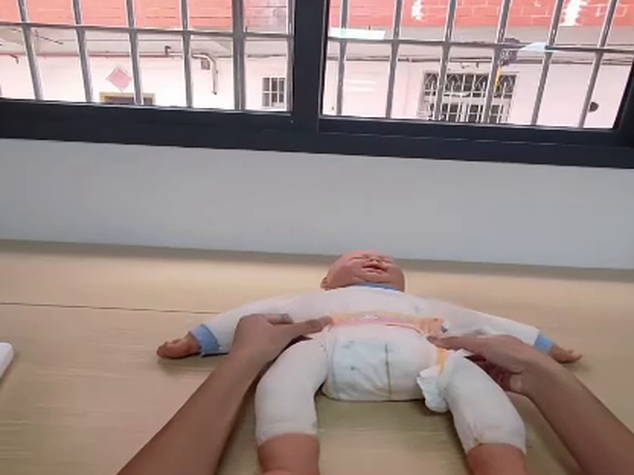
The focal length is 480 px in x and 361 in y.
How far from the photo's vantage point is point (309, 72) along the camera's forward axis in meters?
0.938

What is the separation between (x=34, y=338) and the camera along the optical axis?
58.7 centimetres

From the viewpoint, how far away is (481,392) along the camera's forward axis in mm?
394

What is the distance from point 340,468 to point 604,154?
93.7cm

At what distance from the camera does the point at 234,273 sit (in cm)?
80.1

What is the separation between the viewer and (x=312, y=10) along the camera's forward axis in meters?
0.903

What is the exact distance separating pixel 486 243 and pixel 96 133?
1161 millimetres

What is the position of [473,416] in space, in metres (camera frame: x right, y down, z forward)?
(0.127, 0.193, 0.370)

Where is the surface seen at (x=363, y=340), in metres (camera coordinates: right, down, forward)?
(0.046, 0.133, 0.457)

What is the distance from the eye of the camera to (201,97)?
4914mm

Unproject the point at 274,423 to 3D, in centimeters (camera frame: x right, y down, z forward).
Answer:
(-3.2, 19.1, 36.1)

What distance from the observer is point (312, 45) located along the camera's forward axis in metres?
0.919

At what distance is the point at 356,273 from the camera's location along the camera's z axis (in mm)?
627

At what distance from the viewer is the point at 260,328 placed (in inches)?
18.91
